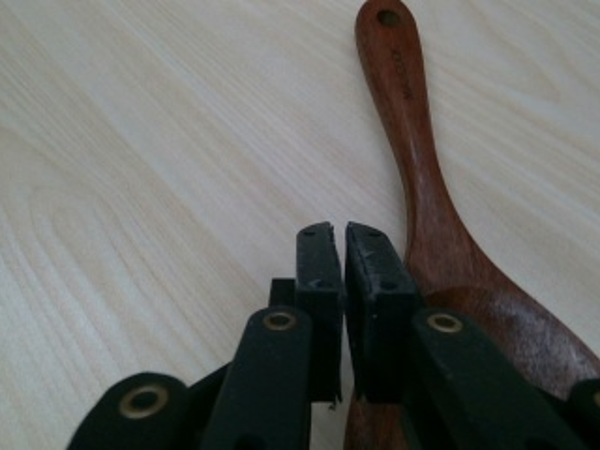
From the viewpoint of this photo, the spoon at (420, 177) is 13.6 cm away.
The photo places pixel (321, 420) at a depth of 9.9 cm.
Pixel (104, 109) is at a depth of 16.4 cm.
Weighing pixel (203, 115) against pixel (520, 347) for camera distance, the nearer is pixel (520, 347).
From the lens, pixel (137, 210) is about 14.6 cm away.
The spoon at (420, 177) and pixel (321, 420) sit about 8.2 cm from each other.
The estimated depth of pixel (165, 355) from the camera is 12.7 cm.
